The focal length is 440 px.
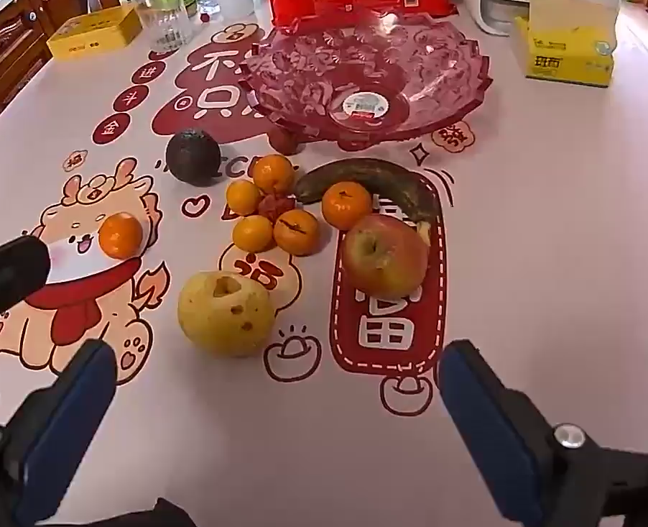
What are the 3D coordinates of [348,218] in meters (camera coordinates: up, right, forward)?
(0.039, 0.021, 0.377)

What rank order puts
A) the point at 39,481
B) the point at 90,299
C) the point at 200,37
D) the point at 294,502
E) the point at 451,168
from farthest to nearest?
1. the point at 200,37
2. the point at 451,168
3. the point at 90,299
4. the point at 294,502
5. the point at 39,481

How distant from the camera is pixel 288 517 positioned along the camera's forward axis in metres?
0.27

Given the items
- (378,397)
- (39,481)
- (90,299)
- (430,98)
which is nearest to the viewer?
(39,481)

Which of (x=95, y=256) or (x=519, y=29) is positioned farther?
(x=519, y=29)

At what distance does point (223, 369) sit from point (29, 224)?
0.32 meters

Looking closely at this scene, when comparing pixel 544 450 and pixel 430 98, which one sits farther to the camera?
pixel 430 98

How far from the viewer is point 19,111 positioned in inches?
23.35

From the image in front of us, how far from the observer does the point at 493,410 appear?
0.09 meters

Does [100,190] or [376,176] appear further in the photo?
[100,190]

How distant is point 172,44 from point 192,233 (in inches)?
16.02

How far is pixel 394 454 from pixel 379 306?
0.12 meters

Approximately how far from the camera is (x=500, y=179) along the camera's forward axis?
0.42 m

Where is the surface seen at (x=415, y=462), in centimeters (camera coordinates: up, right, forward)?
(-14.2, 6.7, 28.6)

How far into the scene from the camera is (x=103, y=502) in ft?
0.90

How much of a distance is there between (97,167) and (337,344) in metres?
0.37

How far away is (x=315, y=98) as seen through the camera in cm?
50.8

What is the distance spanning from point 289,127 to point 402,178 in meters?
0.11

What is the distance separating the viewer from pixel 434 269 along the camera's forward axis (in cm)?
37.1

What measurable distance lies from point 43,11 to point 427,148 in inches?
70.10

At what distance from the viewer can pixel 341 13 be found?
506 millimetres

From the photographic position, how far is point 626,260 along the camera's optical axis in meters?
0.35

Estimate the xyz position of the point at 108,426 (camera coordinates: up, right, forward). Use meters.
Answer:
(-0.138, -0.171, 0.310)
